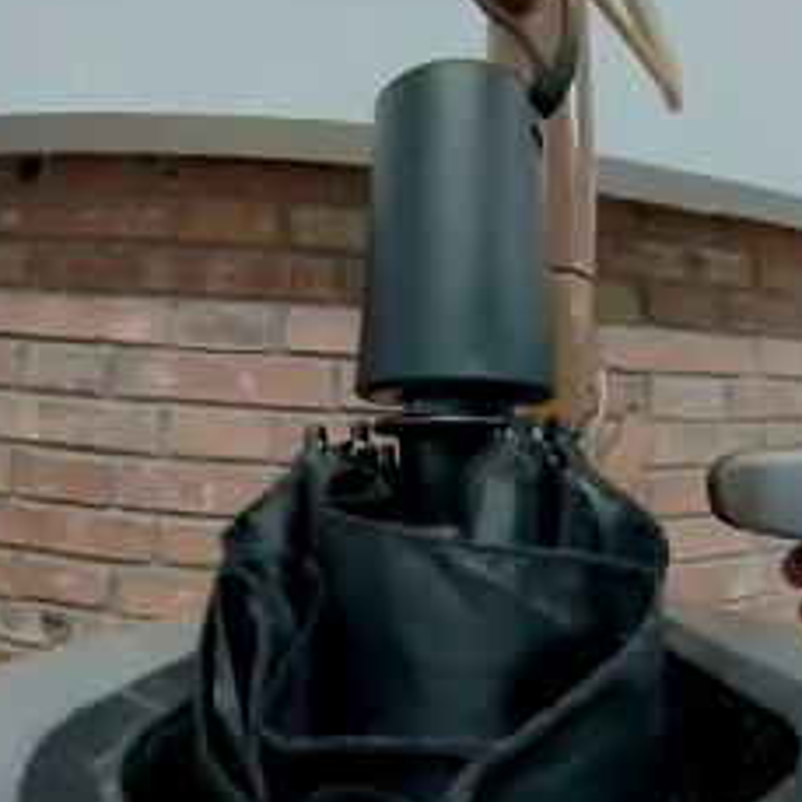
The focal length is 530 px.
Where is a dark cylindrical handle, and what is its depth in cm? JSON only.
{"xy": [460, 236], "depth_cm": 9.4}
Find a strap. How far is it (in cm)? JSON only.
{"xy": [537, 26], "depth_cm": 13.9}
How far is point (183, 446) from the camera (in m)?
0.515
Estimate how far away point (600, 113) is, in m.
0.486
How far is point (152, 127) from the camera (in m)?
0.433
